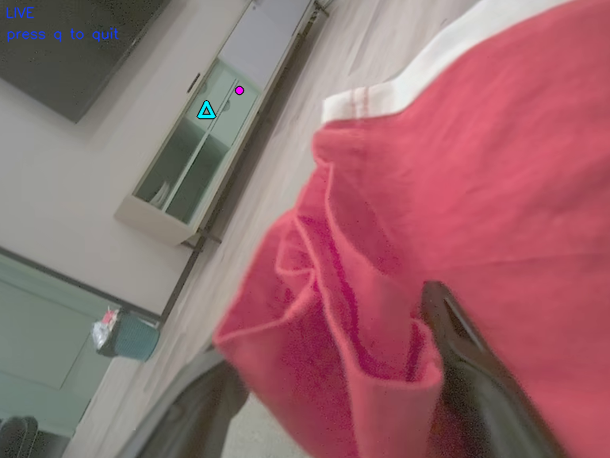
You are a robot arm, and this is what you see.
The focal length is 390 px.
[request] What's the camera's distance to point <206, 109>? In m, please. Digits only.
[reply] 2.26
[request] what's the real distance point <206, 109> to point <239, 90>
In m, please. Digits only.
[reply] 0.25
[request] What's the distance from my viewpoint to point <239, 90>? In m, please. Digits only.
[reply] 2.39
